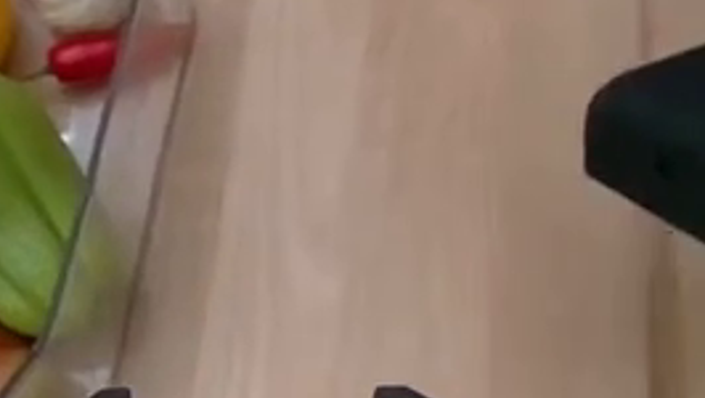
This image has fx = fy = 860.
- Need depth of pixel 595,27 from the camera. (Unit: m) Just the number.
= 0.341
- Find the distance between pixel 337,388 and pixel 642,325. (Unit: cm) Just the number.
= 9.7
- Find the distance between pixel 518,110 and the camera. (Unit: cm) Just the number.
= 32.6
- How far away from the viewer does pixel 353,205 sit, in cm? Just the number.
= 31.0
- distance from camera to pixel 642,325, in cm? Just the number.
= 29.0
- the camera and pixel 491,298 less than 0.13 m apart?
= No.
